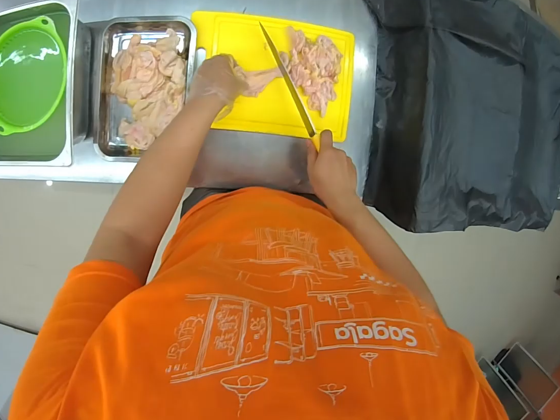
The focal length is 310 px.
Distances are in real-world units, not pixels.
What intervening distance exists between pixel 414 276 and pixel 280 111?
0.40 m

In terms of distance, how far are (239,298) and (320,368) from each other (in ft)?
0.30

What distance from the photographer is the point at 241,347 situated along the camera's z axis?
0.21 metres

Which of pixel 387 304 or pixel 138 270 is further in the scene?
pixel 138 270

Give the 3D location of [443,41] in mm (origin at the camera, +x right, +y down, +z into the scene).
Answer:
(345, -321, 495)

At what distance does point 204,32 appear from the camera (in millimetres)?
546

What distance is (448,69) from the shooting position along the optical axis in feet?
1.71

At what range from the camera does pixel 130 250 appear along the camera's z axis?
1.217 feet

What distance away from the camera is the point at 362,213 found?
524 millimetres

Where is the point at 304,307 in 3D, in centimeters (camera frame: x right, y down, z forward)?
(2.4, 8.6, 27.0)

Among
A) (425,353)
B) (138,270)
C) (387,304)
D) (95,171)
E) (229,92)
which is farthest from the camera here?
(95,171)

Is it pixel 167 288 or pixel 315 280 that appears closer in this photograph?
pixel 167 288

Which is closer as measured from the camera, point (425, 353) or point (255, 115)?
point (425, 353)

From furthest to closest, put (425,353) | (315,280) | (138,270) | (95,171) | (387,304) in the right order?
1. (95,171)
2. (138,270)
3. (315,280)
4. (387,304)
5. (425,353)

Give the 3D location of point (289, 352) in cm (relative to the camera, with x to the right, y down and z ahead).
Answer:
(1.0, 10.6, 21.8)

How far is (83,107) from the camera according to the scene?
525 mm

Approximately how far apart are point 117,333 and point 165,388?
0.06 meters

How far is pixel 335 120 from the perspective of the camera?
2.121ft

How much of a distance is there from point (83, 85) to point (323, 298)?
0.59m

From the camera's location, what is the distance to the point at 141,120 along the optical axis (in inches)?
22.31

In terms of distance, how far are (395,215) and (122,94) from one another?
62.1 centimetres

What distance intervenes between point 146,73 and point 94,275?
1.356 feet

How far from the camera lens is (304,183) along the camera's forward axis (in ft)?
2.30
